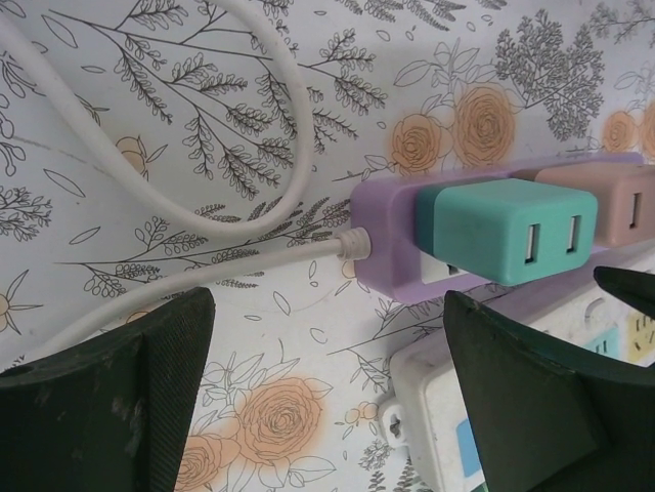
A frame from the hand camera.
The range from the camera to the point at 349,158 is 7 inches.
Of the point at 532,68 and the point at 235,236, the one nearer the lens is the point at 235,236.
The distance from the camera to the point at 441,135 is 8 inches.
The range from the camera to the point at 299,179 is 6 inches.
